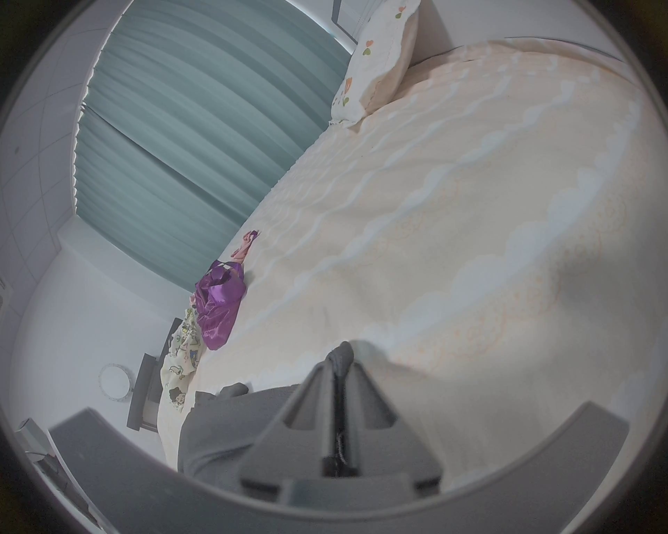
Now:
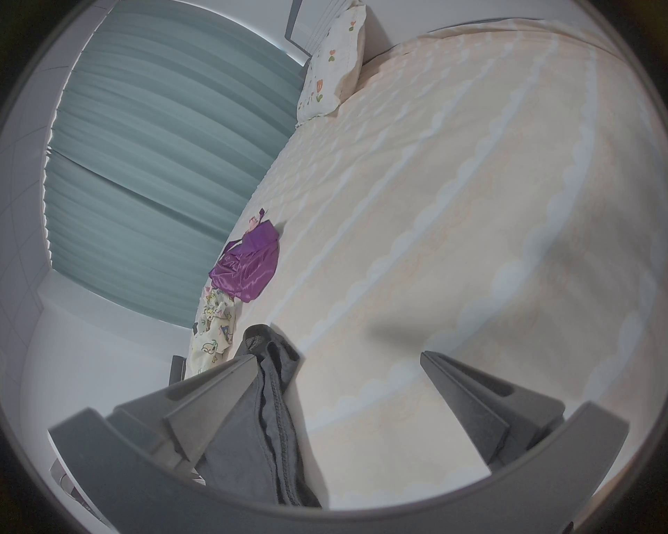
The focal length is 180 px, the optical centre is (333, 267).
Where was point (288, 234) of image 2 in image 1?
[246, 304]
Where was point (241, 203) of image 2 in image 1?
[262, 192]
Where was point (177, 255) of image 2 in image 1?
[194, 228]
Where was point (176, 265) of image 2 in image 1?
[192, 236]
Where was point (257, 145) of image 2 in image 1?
[289, 134]
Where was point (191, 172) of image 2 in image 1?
[218, 151]
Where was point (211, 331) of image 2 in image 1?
[177, 358]
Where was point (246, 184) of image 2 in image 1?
[272, 172]
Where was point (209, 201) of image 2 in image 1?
[232, 182]
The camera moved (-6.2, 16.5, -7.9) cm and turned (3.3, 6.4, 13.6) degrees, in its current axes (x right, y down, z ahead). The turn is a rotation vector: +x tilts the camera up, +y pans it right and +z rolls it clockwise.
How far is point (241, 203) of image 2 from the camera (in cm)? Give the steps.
Same point in image 1: (262, 192)
Lens distortion: too large to triangulate
Depth by eye ≈ 143.2 cm
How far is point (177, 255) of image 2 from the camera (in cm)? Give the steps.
Same point in image 1: (194, 228)
Lens distortion: too large to triangulate
Depth by eye ≈ 147.2 cm
